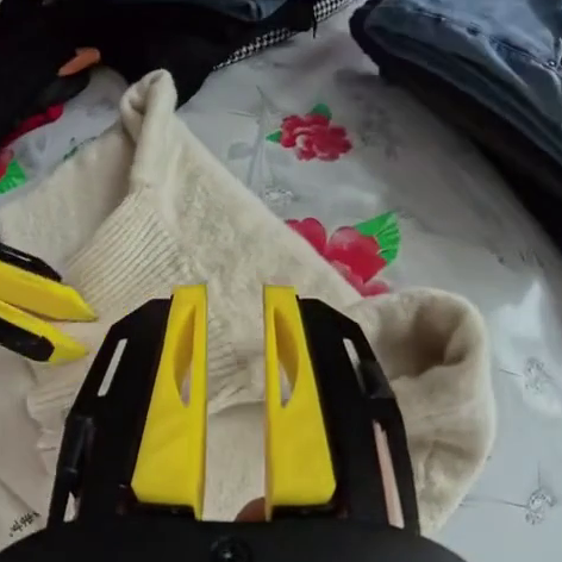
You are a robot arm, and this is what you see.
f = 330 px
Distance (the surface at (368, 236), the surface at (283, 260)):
0.085m
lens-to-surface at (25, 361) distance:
0.217m
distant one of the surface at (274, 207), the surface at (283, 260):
the surface at (274, 207)
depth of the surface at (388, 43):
0.299m
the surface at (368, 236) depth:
0.291m
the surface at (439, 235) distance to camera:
0.294m
